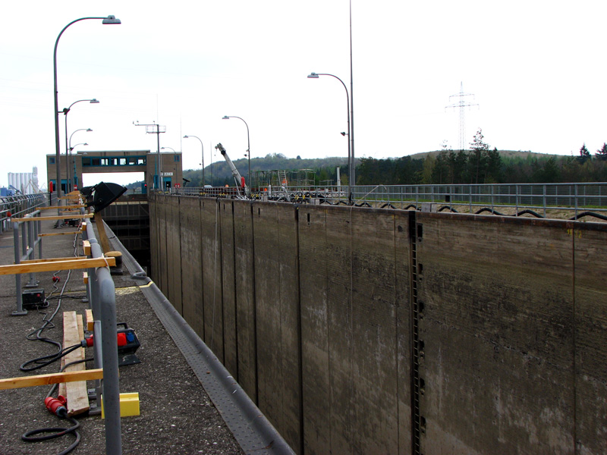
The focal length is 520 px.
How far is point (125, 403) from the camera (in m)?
5.156
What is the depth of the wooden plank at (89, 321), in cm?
636.1
